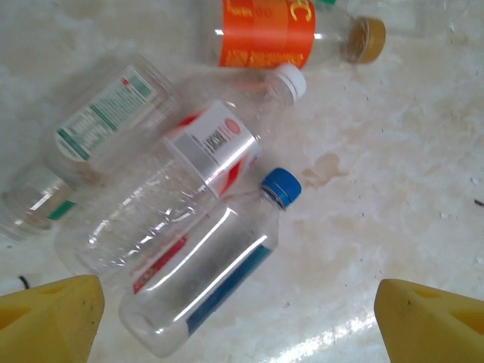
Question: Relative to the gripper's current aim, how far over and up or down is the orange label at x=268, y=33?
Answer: 22 mm right / 76 mm up

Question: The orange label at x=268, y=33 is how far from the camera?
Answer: approx. 233 mm

